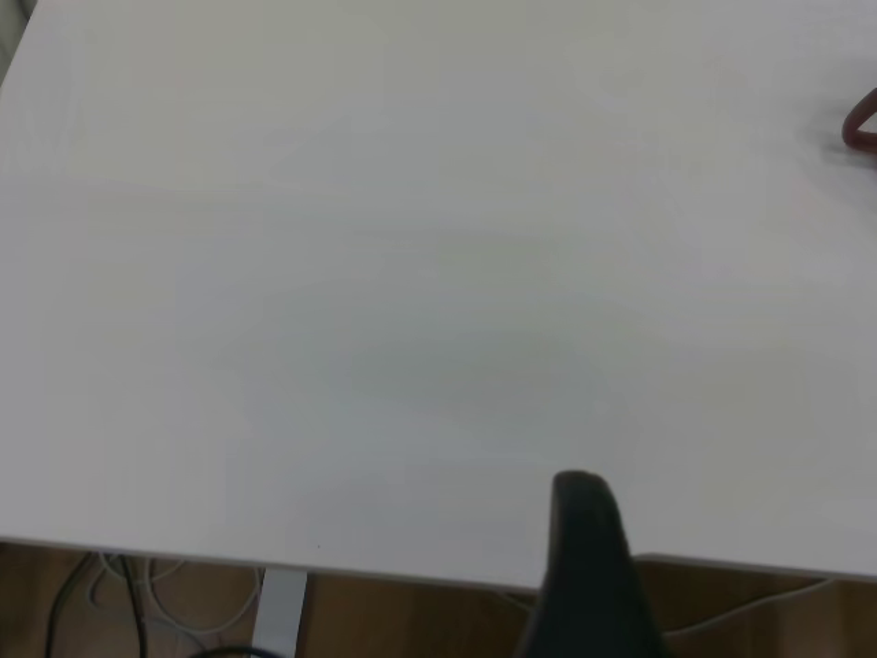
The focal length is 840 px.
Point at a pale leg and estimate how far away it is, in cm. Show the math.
Location: (281, 609)
Opposite edges: (258, 608), (299, 615)
Apparent size = √((299 − 258)² + (615 − 608)²) = 42 px
Actual size ≈ 7.4 cm
Distance = focal length × actual size / apparent size = 840 × 7.4 / 42 = 148.0 cm
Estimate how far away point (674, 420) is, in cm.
49.1
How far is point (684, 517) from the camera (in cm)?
46.7
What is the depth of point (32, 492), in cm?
46.9
